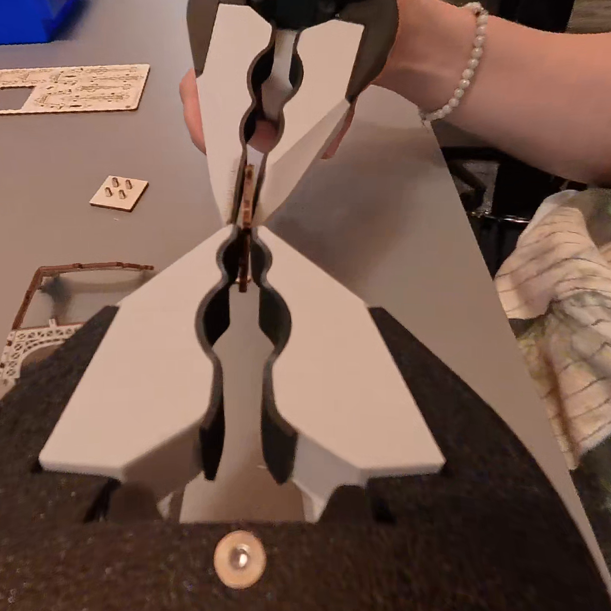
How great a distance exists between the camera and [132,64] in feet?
1.312

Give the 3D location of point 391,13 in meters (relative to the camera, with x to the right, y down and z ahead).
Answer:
(0.035, -0.125, 0.176)

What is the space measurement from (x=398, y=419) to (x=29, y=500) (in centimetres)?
5.9

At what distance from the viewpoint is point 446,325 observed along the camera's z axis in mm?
241

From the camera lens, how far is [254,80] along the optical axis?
16.7 centimetres

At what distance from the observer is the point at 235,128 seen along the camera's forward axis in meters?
0.151

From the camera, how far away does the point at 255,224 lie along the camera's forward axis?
5.88 inches

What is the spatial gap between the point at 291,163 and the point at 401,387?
100mm

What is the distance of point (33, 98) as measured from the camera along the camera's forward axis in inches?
13.58

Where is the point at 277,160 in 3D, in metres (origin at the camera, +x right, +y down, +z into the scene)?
(-0.011, -0.054, 0.148)

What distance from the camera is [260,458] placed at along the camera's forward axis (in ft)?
0.623

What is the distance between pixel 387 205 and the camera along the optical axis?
0.295m

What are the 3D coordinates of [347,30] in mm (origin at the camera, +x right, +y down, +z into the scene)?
(16, -116, 170)

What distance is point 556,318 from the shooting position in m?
0.233
